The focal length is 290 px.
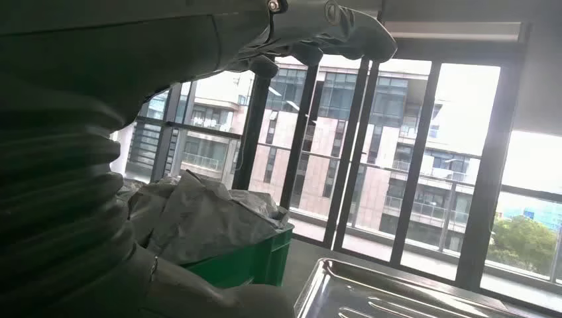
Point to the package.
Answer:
(199, 218)

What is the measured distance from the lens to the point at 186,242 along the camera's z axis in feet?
0.72
